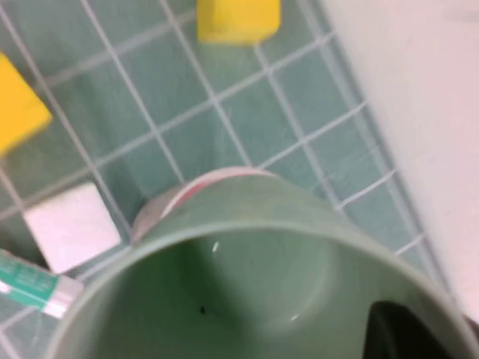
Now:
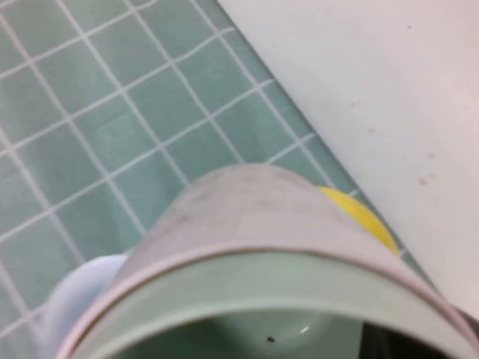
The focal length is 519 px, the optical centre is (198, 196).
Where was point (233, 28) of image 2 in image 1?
out of view
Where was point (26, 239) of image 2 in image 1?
out of view
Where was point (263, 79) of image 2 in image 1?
out of view
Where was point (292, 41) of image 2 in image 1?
out of view
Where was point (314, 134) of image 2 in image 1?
out of view
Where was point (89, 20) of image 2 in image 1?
out of view
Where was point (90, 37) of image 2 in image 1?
out of view
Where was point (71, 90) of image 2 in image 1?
out of view
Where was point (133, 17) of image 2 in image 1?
out of view
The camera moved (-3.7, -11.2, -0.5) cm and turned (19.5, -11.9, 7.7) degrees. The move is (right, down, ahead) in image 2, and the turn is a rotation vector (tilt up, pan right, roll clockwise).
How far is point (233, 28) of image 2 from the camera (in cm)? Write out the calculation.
Match in image 1: out of view, so can't triangulate
Depth ≈ 40.3 cm
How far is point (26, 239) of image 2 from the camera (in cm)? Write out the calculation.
Match in image 1: out of view, so can't triangulate
Depth ≈ 33.6 cm
